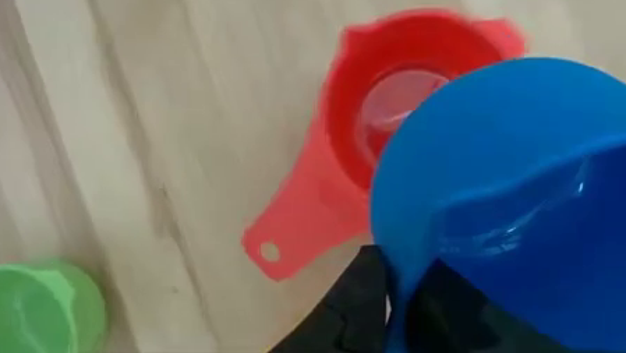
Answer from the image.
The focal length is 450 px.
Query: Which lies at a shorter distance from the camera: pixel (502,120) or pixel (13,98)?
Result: pixel (502,120)
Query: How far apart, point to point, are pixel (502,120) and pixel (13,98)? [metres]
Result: 0.277
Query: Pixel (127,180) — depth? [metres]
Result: 0.259
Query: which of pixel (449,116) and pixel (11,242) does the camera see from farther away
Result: pixel (11,242)
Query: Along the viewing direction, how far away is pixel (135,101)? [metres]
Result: 0.257
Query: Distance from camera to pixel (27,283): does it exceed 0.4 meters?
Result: no
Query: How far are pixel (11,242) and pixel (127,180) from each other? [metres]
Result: 0.081
